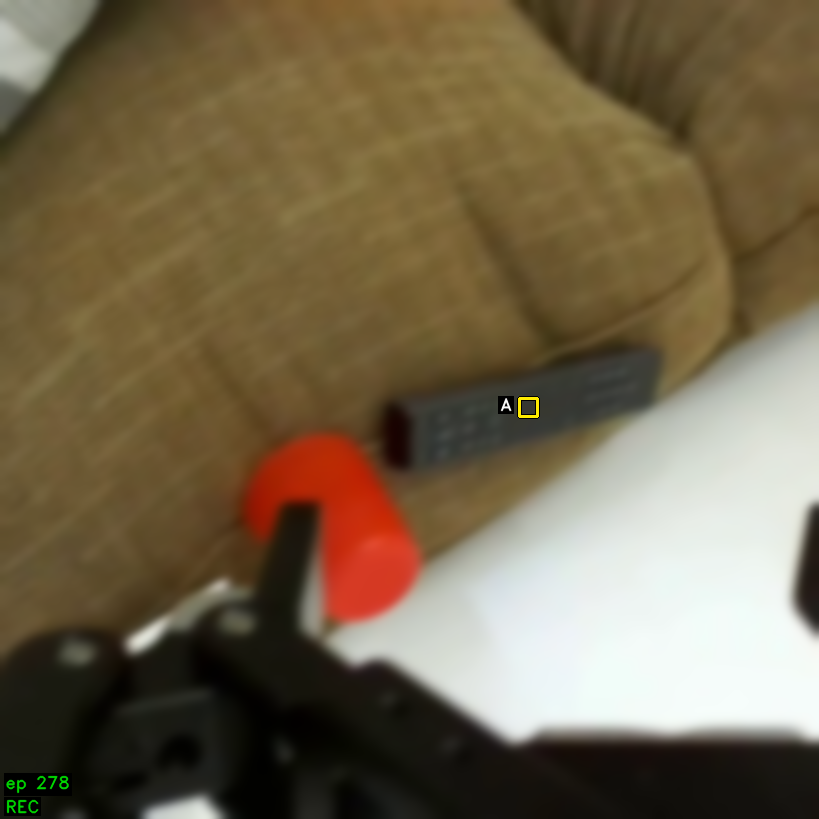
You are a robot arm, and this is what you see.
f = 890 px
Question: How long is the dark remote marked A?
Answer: Approximately 185 mm.

